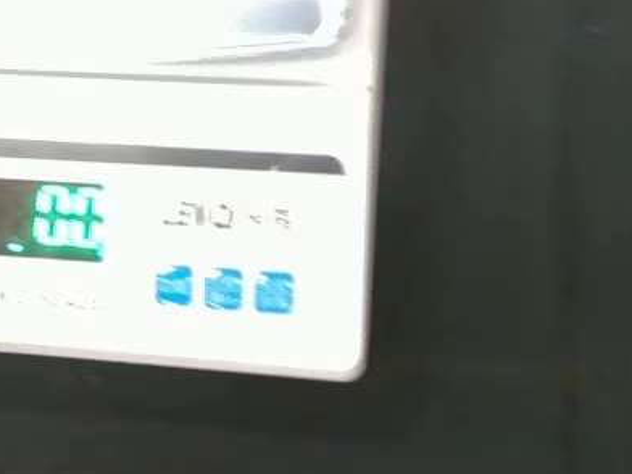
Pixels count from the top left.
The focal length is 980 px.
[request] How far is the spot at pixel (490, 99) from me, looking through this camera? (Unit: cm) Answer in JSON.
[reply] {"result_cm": 36.4}
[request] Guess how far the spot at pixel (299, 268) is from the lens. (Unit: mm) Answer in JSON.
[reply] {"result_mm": 309}
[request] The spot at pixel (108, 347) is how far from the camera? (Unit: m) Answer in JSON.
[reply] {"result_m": 0.318}
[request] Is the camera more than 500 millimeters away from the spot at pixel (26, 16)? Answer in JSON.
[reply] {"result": false}
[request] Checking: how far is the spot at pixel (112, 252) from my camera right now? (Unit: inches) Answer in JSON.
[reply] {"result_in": 12.4}
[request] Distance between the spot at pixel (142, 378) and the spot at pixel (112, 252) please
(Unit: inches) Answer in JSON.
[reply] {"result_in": 1.9}
